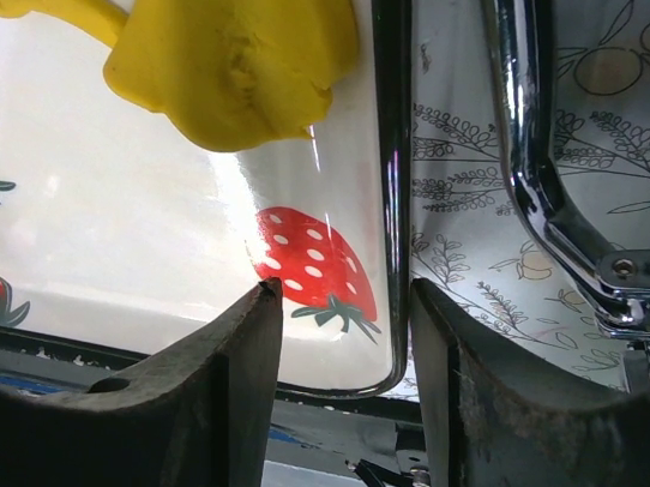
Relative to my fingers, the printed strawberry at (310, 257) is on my left.
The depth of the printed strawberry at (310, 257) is 16 cm.
